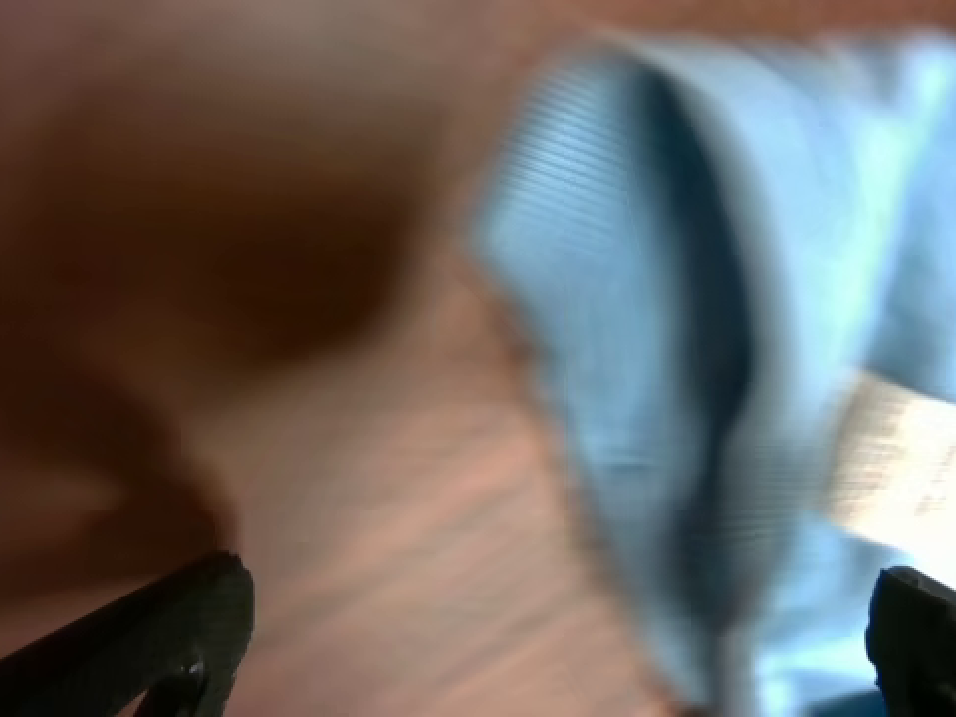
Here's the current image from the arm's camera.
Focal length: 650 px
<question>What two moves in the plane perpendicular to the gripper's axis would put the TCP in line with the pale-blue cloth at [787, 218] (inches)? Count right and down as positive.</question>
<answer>[1.7, -1.7]</answer>
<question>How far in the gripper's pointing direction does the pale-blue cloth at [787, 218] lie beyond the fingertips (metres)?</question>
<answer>0.050</answer>
